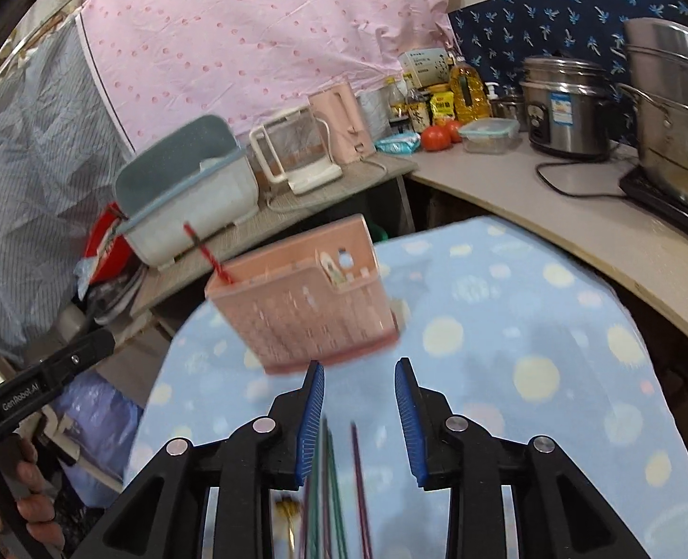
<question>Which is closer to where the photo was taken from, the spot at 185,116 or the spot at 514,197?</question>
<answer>The spot at 514,197.</answer>
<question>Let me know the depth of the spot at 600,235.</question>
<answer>311 millimetres.</answer>
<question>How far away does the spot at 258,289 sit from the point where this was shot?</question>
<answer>287 millimetres.</answer>
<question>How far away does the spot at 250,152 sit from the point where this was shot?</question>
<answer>719 millimetres.</answer>
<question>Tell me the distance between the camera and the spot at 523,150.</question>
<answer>629 millimetres.</answer>
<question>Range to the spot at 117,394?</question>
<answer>747 millimetres.</answer>
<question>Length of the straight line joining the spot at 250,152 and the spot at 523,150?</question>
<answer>734 millimetres.</answer>
